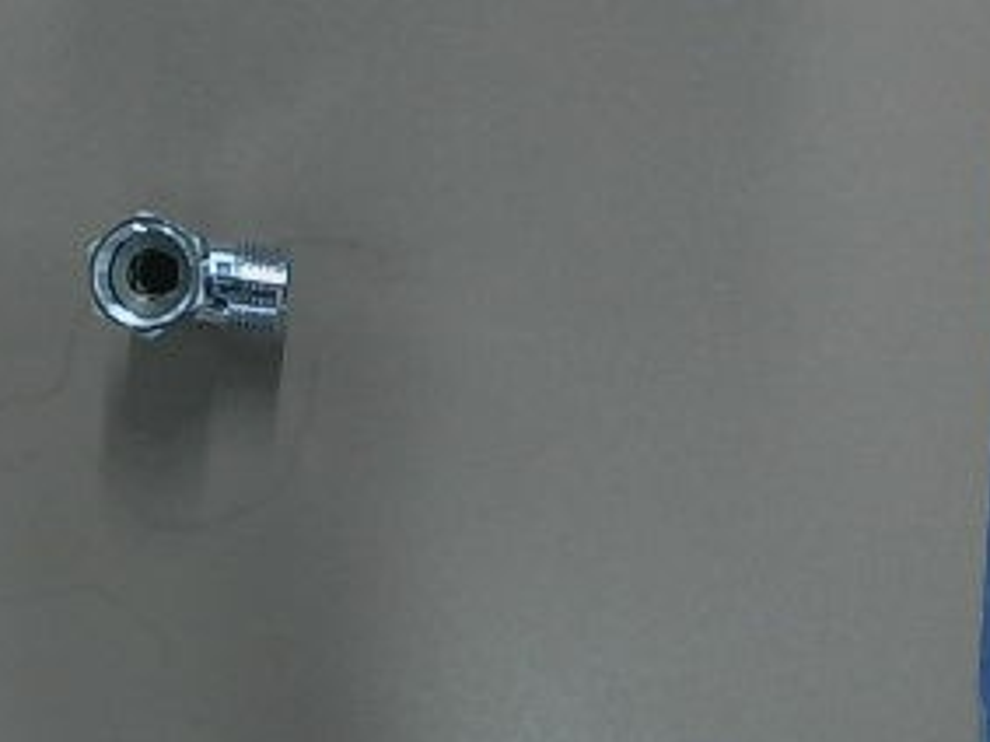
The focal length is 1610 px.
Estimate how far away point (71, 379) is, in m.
0.397
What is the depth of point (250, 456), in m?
0.394
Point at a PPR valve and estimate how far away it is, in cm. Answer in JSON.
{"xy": [159, 278], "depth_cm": 35.9}
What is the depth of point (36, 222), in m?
0.400
